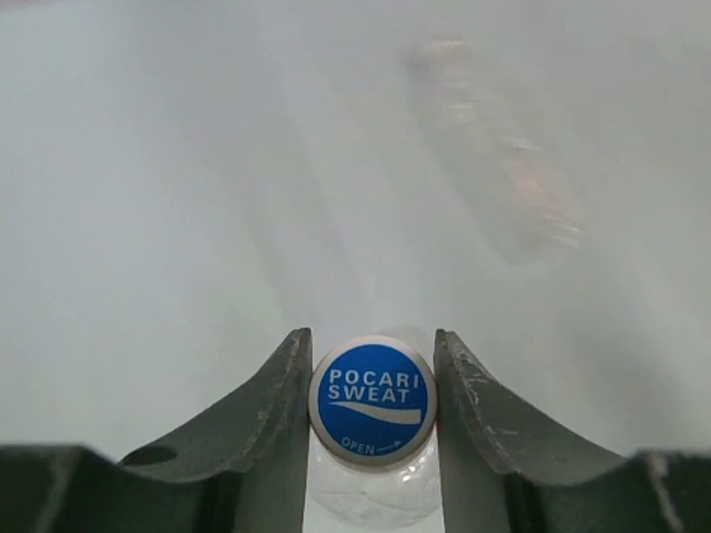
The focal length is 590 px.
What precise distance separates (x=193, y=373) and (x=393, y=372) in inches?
12.53

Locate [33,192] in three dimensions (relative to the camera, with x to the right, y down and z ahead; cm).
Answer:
(-24.8, -5.7, 46.6)

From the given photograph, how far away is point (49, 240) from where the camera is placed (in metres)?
0.451

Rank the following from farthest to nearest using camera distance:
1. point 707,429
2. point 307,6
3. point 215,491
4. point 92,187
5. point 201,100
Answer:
point 307,6, point 201,100, point 92,187, point 707,429, point 215,491

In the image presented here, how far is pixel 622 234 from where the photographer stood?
0.472 m

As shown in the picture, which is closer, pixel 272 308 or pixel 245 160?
pixel 272 308

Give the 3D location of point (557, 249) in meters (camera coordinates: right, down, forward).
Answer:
(0.162, -0.013, 0.464)

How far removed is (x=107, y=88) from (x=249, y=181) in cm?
15.2

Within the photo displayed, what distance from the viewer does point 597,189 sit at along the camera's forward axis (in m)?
0.488

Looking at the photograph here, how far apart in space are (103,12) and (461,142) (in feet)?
1.115

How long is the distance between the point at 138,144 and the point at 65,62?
10.8cm

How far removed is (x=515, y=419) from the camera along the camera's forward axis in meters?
0.090

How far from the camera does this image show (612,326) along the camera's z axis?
0.440m

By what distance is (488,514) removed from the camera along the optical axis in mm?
78

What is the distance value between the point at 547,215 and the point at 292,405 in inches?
16.20

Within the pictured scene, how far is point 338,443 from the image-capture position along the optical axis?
4.79 inches

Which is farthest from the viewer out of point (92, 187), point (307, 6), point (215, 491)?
point (307, 6)

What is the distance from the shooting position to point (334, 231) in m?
0.462

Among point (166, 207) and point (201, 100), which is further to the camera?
point (201, 100)

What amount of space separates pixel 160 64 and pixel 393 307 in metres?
0.295

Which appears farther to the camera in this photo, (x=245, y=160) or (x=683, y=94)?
(x=683, y=94)

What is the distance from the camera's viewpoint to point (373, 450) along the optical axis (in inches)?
4.76

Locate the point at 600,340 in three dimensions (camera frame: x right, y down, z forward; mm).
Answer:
(185, 56, 436)
